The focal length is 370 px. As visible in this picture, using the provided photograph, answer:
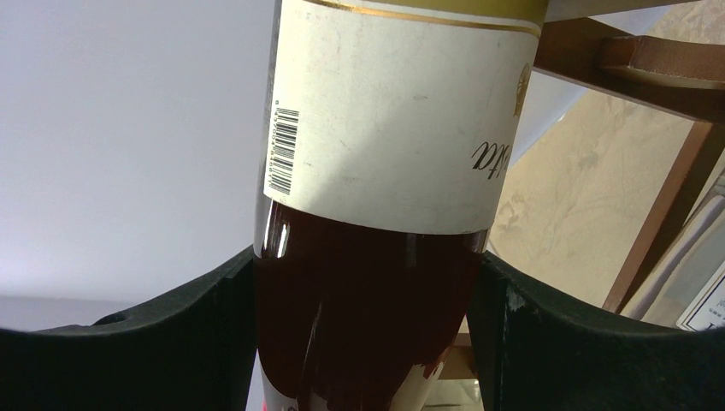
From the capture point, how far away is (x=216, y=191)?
482 millimetres

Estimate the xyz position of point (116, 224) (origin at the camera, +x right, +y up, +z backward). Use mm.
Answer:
(-370, -19, -539)

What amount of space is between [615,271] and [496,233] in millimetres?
172

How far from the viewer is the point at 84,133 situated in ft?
1.266

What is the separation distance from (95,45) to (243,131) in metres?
0.141

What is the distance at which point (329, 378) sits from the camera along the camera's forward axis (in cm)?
10.6

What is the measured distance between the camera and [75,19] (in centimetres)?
28.8

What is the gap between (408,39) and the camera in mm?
77

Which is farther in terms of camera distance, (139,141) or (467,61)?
(139,141)

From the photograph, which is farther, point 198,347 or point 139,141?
point 139,141

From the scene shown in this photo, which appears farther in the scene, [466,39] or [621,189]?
[621,189]

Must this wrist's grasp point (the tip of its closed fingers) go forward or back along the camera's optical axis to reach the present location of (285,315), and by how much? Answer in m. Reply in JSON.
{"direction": "back", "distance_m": 0.046}

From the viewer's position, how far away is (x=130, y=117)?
371mm

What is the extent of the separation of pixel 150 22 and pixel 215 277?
0.939ft

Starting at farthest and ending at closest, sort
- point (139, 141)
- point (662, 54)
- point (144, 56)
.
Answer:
point (139, 141) → point (144, 56) → point (662, 54)

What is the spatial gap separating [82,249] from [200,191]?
29.1 cm

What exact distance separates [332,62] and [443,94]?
1.00 inches

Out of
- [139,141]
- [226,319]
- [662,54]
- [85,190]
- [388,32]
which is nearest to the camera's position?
[388,32]

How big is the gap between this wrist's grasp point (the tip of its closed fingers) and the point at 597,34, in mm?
184

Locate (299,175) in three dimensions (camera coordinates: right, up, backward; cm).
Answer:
(-1.7, 0.9, -9.0)

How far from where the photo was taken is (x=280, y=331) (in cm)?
10.6

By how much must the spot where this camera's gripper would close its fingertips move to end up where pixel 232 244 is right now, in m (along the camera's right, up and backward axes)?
(-0.223, -0.038, -0.455)

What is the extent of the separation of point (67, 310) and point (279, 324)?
0.928 metres

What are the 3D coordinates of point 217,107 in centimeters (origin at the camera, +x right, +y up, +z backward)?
(-15.1, 10.4, -36.8)

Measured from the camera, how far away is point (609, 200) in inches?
13.42

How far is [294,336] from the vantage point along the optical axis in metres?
0.104

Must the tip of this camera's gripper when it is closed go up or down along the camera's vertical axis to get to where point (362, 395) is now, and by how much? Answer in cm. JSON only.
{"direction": "down", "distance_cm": 3.8}
